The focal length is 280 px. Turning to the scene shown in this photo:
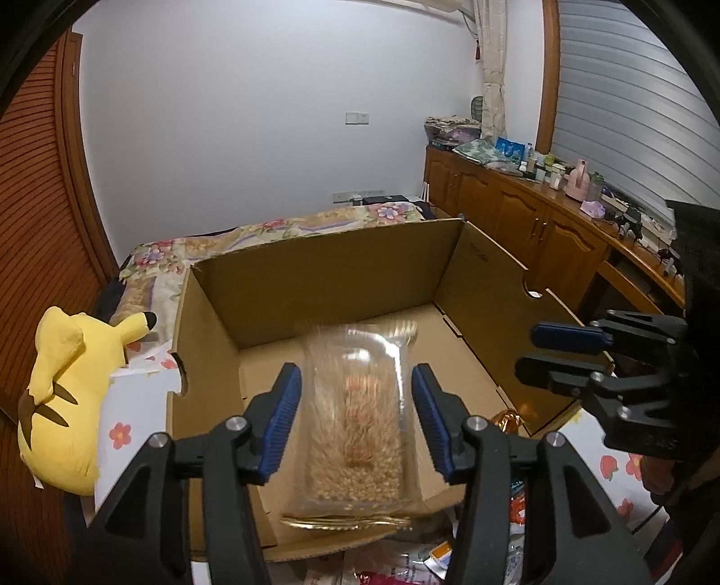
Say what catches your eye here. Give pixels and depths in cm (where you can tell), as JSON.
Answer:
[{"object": "yellow plush toy", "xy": [63, 396]}, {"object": "copper foil snack", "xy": [509, 421], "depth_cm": 22.3}, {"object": "open cardboard box", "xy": [324, 252], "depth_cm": 27.2}]

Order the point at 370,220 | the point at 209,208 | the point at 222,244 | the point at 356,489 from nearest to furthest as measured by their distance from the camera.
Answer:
the point at 356,489
the point at 222,244
the point at 370,220
the point at 209,208

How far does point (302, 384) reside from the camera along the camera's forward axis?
11.1cm

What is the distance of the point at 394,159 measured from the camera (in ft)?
6.363

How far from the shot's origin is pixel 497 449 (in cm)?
6.3

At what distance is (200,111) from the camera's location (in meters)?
1.234

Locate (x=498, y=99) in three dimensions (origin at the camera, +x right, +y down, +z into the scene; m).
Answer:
(0.994, -1.404, 1.375)

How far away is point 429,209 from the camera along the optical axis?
4.556 feet

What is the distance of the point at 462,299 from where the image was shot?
0.322 m

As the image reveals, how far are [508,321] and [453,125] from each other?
191.1cm

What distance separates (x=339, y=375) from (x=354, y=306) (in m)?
0.215

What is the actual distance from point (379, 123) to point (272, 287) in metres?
1.923

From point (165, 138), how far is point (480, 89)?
96.22 inches

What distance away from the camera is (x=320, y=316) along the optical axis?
1.043ft

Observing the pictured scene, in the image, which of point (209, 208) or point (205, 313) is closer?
point (205, 313)

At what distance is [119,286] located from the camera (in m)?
0.764

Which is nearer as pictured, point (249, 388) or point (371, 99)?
point (249, 388)

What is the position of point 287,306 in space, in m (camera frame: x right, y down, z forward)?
(-0.075, 0.008, 0.292)
